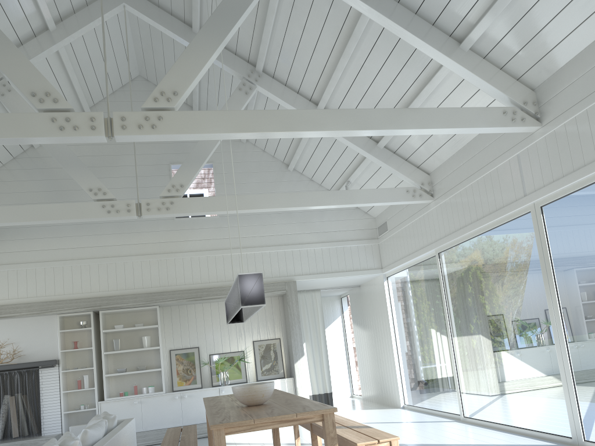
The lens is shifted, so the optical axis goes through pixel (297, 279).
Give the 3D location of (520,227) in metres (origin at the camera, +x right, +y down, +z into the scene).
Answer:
(2.39, -0.56, 5.49)

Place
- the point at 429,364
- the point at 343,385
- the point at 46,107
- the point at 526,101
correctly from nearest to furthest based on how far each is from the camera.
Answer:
the point at 46,107 < the point at 526,101 < the point at 429,364 < the point at 343,385

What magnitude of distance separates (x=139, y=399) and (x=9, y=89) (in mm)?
4819

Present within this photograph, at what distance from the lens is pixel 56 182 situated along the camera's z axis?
849 centimetres

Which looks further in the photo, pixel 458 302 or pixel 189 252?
pixel 189 252

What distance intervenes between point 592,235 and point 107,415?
17.8 feet

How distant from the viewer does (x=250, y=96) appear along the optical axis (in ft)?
22.8

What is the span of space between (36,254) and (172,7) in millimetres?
4350

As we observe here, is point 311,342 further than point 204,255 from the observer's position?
Yes

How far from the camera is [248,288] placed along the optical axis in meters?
4.17

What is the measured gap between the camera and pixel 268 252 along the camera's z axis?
900cm

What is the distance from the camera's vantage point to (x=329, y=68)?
20.8 feet

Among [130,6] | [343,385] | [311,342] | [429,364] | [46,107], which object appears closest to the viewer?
[46,107]

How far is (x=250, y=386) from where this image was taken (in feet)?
14.5

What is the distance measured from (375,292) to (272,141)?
340 centimetres

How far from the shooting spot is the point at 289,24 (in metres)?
5.96

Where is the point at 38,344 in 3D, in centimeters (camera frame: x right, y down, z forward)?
(-412, 103, 814)

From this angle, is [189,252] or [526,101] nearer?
[526,101]

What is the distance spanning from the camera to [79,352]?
335 inches

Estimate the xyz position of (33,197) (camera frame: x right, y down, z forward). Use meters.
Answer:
(-4.31, -1.33, 8.38)

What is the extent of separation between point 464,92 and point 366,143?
182 cm

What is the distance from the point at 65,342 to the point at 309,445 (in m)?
4.58

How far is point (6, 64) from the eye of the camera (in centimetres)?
408
